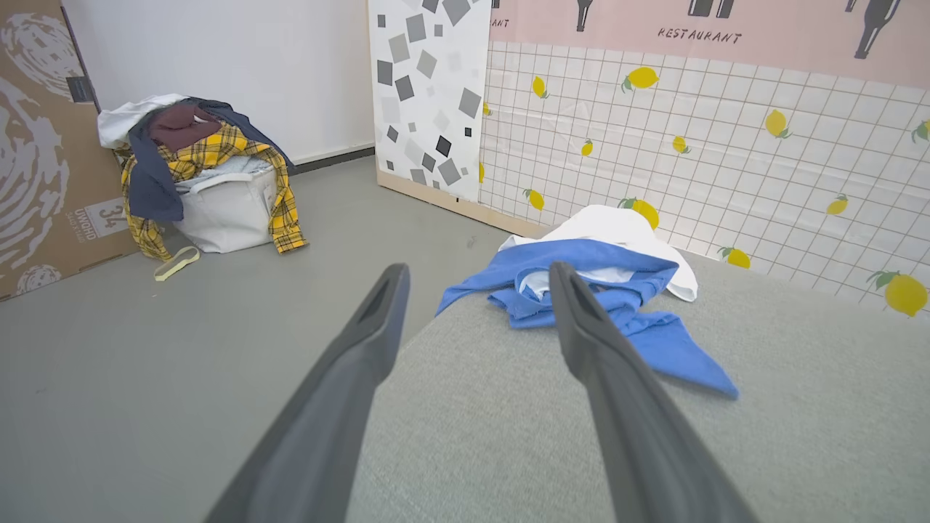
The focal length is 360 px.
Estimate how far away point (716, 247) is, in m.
0.940
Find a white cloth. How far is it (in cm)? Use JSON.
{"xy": [605, 224], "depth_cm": 46.3}
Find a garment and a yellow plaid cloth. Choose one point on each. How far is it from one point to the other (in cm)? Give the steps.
Garment: pixel (182, 124), depth ≈ 93.2 cm
Yellow plaid cloth: pixel (227, 144), depth ≈ 98.9 cm
Gap across the image ≈ 9.8 cm
Depth gap = 98.9 - 93.2 = 5.7 cm
Straight-line distance = √(gap across the image² + depth gap²) = √(9.8² + 5.7²) = 11.3 cm
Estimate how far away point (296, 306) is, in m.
0.931
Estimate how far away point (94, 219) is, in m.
0.989
